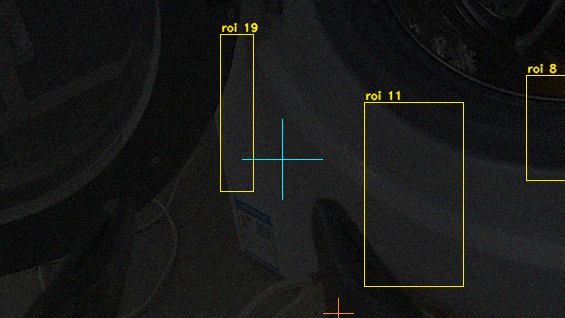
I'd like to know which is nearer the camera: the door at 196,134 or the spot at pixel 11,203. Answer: The spot at pixel 11,203
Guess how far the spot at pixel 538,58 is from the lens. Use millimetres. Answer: About 690 millimeters
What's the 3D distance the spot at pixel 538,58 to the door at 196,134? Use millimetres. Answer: About 522 millimeters
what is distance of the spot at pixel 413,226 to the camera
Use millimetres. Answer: About 444 millimeters
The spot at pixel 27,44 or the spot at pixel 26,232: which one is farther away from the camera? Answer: The spot at pixel 26,232
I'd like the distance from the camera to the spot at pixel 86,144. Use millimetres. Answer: About 379 millimeters
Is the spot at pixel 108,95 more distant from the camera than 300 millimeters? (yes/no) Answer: Yes
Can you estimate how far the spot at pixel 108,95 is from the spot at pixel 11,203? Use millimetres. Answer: About 127 millimeters
